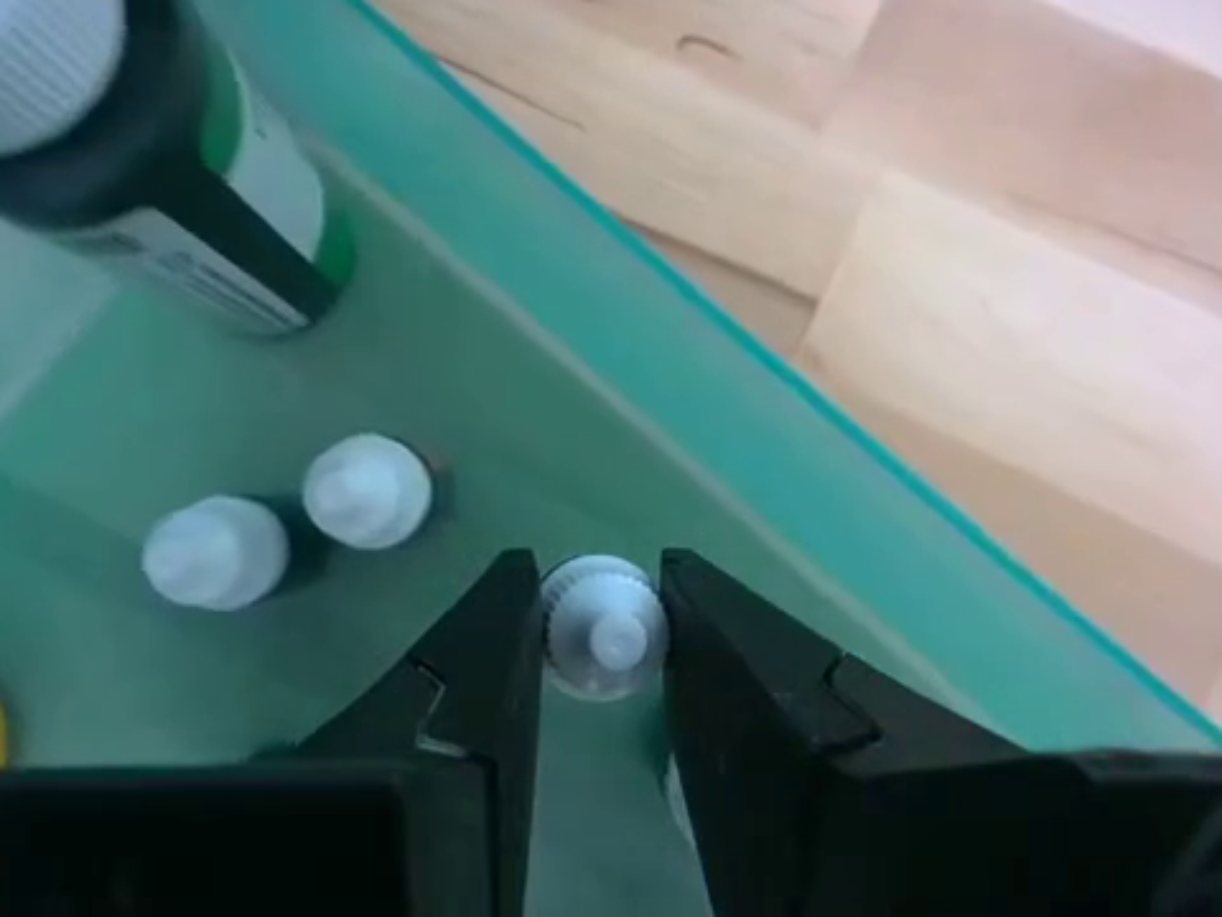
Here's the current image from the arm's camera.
In this shot, the vertical image direction of the bottle near <72, 110> with respect to the white cap near <220, 546> is up.
Pushing the white cap near <220, 546> to the bottle near <72, 110> moves it, in depth from the camera, closer
The direction the white cap near <220, 546> must move sideways to be horizontally centred in the image is right.
With the camera unmoved, the horizontal direction the bottle near <72, 110> must move in to be centred is right.
